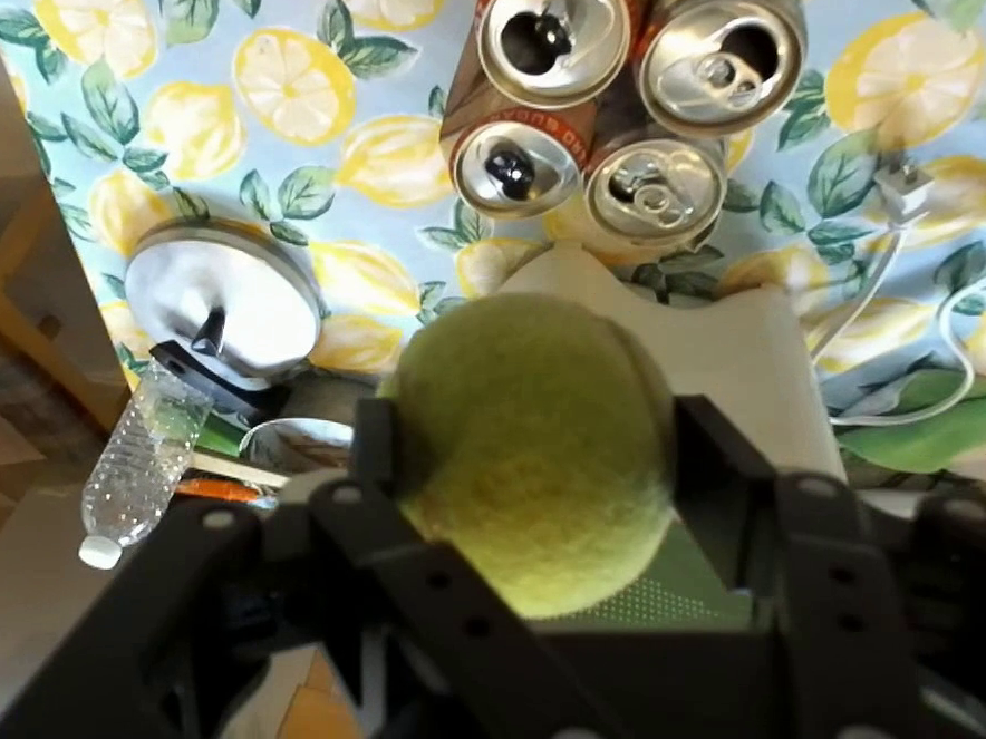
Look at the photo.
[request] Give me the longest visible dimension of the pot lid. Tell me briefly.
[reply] About 15.4cm.
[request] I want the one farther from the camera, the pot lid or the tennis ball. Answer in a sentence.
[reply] My answer is the pot lid.
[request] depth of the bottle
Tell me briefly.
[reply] Approximately 66.3cm.
